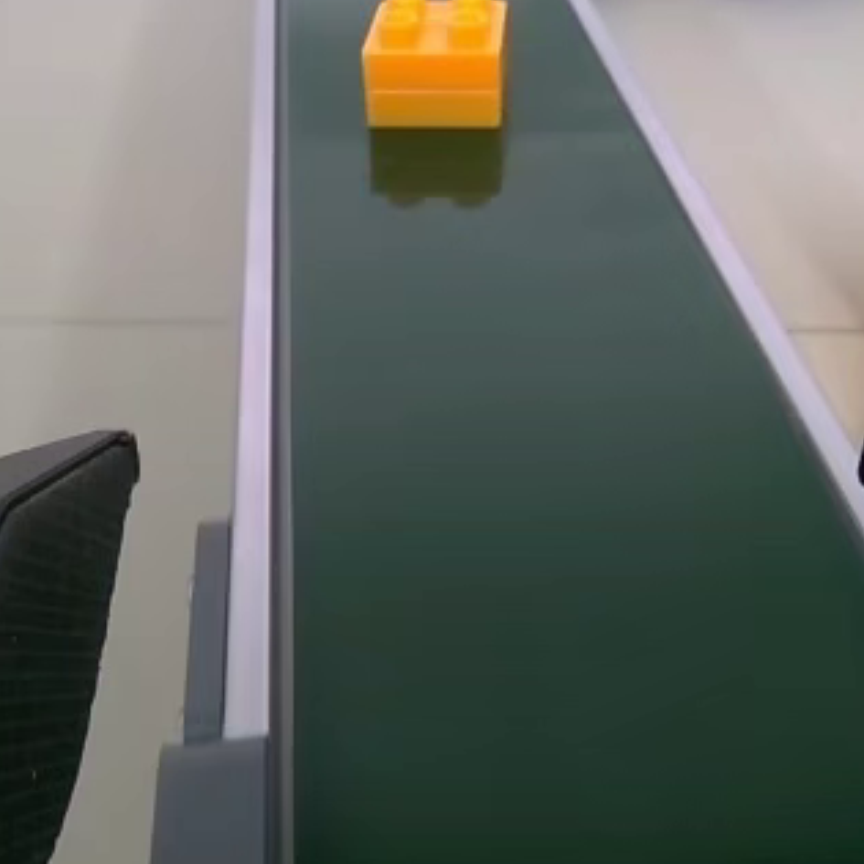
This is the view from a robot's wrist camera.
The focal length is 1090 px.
The real-world width of the block at column 437, row 50 is close to 3.0 cm.
